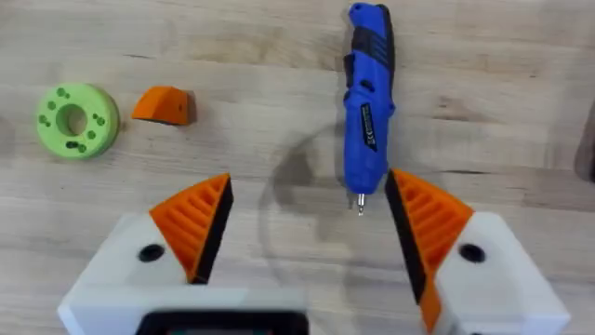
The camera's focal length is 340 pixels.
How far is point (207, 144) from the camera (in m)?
0.407
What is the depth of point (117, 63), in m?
0.409
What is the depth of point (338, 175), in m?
0.401
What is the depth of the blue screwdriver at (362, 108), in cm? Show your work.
Real size ≈ 5.3 cm
Edges: (345, 108), (394, 108)
Apparent size = 394 - 345 = 49 px
Depth = focal length * real size / apparent size = 340 * 5.3 / 49 = 36.8 cm
